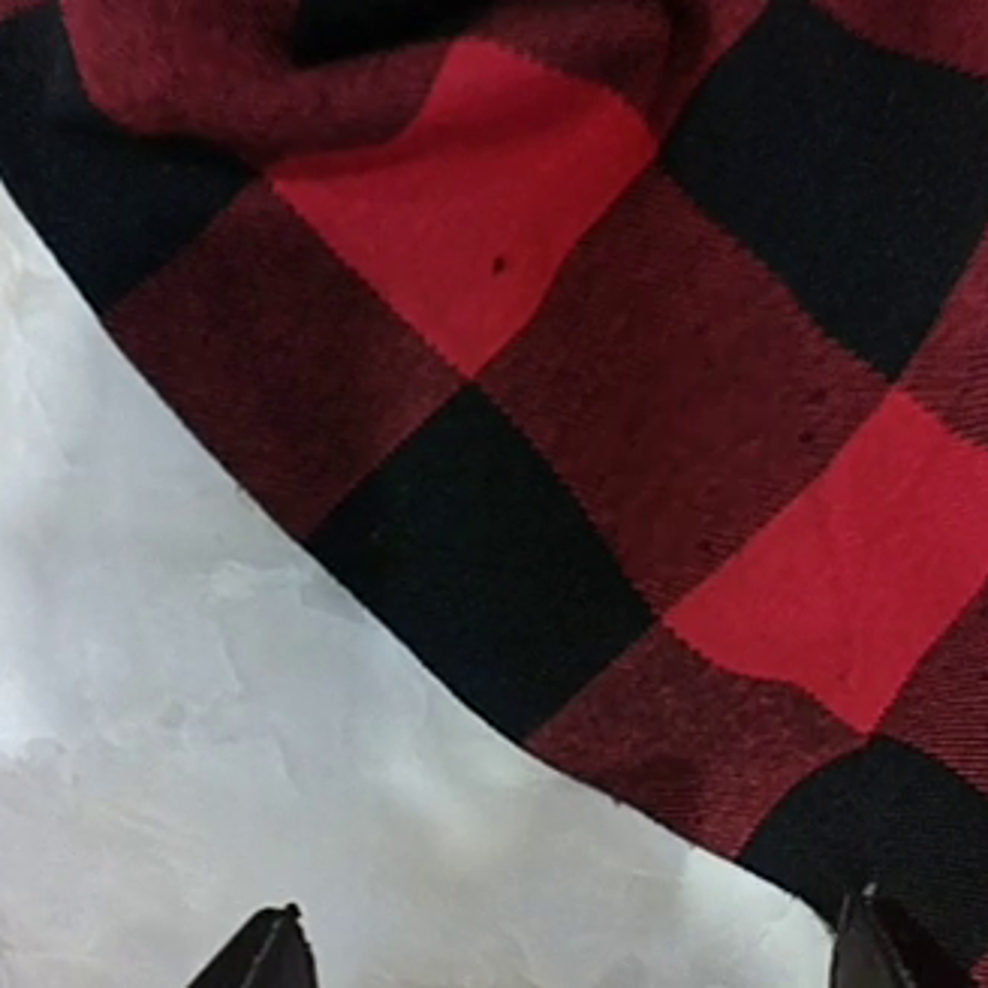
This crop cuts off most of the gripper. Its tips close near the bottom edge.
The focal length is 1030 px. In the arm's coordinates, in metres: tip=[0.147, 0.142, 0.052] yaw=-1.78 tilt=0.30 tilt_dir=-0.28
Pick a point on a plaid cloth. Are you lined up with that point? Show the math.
Plaid cloth: at (829, 224)
Spot straight below the gripper: (564, 776)
Offset right in the image ≈ 0.031 m
Offset up in the image ≈ 0.073 m
Image right, in the arm's axes = (cos(yaw), sin(yaw)) = (cos(-1.78), sin(-1.78)) = (-0.208, -0.978)
Image up, in the arm's axes = (-sin(yaw), cos(yaw)) = (0.978, -0.208)
Move = offset right × image right + offset up × image up = 0.031 × (-0.208, -0.978) + 0.073 × (0.978, -0.208) = (0.065, -0.046) m
Target = tip + move = (0.147, 0.142) + (0.065, -0.046) = (0.212, 0.096) m
Distance to move = √(0.065² + (-0.046)²) = 0.080 m
Lined up (within 0.02 m)? 0.080 ≥ 0.02, so no
